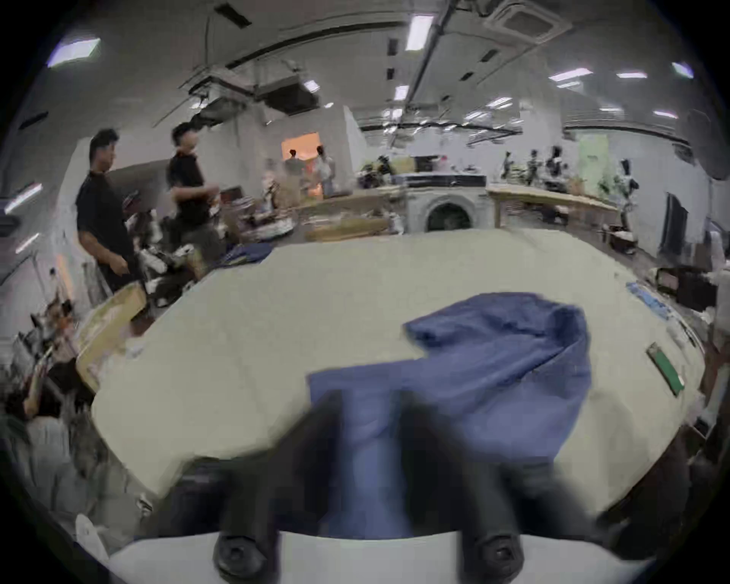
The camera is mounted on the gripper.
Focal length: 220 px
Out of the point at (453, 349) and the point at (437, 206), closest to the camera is the point at (453, 349).
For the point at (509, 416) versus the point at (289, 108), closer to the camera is the point at (509, 416).
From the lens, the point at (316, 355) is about 39 cm away.
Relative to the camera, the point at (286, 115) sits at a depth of 451 cm.
